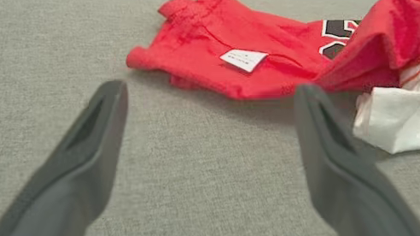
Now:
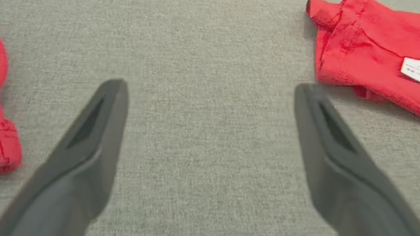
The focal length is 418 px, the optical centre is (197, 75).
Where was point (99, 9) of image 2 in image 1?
out of view
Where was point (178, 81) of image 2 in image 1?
[53, 103]
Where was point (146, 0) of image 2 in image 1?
[26, 20]
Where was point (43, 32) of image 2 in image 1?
out of view
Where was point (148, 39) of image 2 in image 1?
[24, 62]
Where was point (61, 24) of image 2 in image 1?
out of view
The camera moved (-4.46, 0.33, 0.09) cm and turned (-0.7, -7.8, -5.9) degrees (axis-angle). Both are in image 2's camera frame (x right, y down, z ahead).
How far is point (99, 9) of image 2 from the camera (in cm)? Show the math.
Match in image 1: out of view, so can't triangulate
Depth by eye: about 33.4 cm
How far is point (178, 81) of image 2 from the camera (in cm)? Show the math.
Match in image 1: (53, 103)
Lens distortion: small
Corrected for the turn = (53, 103) rotated by (0.7, 7.8, 5.9) degrees = (112, 85)
Disparity in x = 112 - 178 = -66 px
Pixels from centre = 112 - 197 = -85 px
Depth = (focal length * move right - pixels from centre * move ahead) / disparity = (418 * (-4.46) - (-85) * 0.09) / (-66) = (-1864.28 - (-7.65)) / (-66) = -1856.63 / (-66) = 28.1 cm
